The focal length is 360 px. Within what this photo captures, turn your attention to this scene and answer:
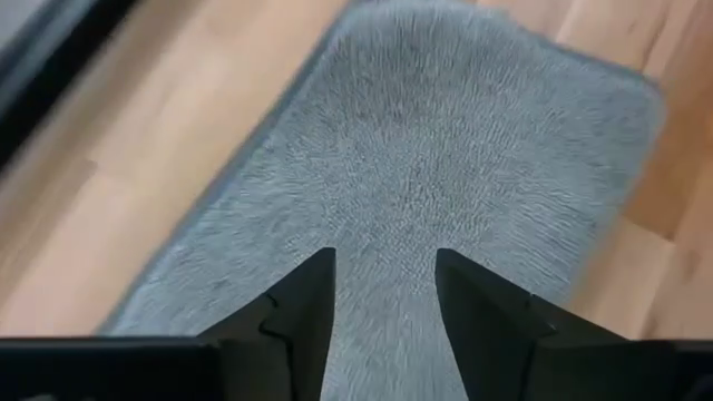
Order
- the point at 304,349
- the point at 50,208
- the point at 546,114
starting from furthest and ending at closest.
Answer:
the point at 546,114 > the point at 50,208 > the point at 304,349

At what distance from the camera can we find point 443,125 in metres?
0.16

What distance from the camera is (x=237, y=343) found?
3.8 cm

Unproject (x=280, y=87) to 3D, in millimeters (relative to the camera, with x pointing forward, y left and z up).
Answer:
(159, 35, 51)

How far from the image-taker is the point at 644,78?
0.17 m

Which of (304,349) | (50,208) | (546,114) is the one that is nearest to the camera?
(304,349)

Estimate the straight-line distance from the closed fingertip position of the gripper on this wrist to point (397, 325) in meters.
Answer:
0.05

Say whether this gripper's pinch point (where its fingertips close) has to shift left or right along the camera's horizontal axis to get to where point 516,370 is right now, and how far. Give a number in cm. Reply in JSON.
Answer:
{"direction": "right", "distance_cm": 1.8}

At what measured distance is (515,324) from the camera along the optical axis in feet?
0.21

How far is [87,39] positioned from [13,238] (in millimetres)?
89

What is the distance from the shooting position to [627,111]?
6.65 inches

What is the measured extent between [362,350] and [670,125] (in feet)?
0.58

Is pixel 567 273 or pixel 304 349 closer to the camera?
pixel 304 349

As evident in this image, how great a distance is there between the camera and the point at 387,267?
0.15 meters

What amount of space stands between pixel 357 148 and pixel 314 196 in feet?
0.09

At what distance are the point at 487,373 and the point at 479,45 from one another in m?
0.15

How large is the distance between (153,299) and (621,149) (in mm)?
214

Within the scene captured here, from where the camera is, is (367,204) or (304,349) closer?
(304,349)

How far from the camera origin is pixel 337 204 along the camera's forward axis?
0.15m

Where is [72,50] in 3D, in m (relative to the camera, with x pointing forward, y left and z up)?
(0.153, 0.123, 0.066)

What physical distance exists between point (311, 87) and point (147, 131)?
72mm

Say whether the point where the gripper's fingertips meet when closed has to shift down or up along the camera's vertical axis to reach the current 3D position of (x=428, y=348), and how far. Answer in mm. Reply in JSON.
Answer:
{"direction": "down", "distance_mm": 39}

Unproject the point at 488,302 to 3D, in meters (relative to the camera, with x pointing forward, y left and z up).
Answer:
(0.072, -0.026, -0.020)

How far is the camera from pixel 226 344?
36 mm

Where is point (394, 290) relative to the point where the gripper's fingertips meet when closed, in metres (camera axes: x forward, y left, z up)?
(0.039, -0.005, -0.016)

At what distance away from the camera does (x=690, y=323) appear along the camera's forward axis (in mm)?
155

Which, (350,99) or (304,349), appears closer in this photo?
(304,349)
